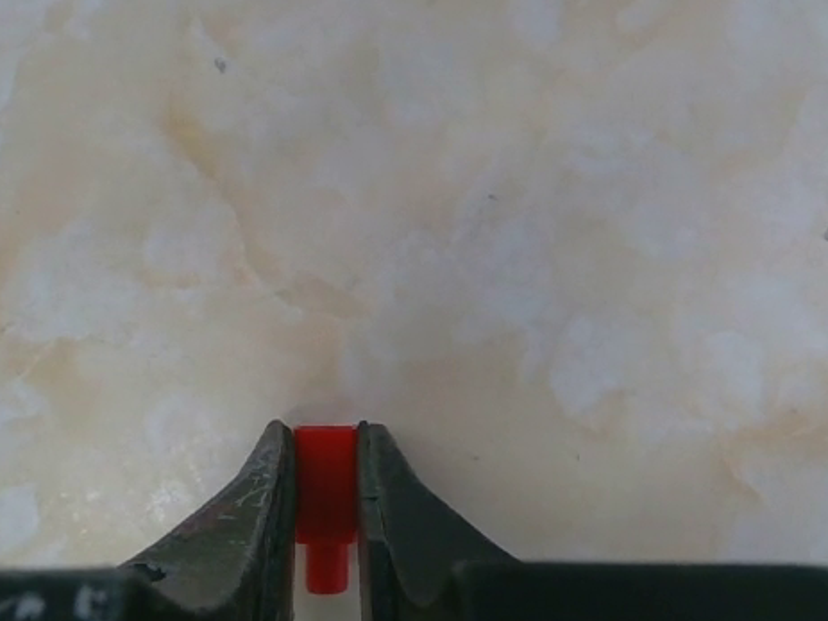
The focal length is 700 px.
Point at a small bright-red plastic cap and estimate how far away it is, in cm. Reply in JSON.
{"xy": [326, 480], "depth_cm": 13.5}
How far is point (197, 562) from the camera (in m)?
0.074
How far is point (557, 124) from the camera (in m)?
0.157
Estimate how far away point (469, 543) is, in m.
0.082
